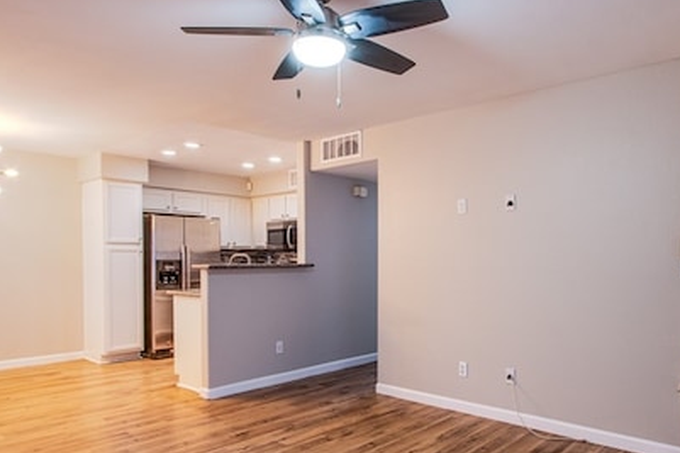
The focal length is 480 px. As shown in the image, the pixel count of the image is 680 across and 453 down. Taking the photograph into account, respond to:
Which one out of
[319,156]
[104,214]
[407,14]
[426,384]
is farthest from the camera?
[104,214]

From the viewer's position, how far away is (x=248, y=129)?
4.80m

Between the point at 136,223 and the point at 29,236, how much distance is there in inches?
46.9

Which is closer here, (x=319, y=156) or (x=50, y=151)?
(x=319, y=156)

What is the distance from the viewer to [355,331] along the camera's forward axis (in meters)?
5.66

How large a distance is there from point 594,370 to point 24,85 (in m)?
4.52

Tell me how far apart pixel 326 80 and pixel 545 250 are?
1.98 metres

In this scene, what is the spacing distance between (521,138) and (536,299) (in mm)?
1212

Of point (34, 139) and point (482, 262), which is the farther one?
point (34, 139)

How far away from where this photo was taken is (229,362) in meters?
4.57

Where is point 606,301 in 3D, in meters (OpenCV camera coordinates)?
(1.80, 0.50, 3.12)

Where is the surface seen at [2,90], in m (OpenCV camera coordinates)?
(-2.50, -1.00, 3.89)

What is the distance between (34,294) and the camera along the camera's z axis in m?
6.13

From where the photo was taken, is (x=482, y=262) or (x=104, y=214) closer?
(x=482, y=262)

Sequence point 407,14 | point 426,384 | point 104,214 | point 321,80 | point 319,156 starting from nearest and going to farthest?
point 407,14
point 321,80
point 426,384
point 319,156
point 104,214

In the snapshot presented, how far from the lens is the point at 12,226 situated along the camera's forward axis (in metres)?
6.04

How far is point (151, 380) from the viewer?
5.21 metres

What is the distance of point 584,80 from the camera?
10.8ft

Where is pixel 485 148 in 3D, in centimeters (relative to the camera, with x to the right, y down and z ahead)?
(117, -61, 382)

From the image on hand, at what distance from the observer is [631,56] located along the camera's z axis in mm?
2912

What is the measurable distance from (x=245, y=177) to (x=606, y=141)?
18.6 feet

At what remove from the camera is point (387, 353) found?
445 cm

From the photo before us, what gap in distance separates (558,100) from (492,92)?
0.47m
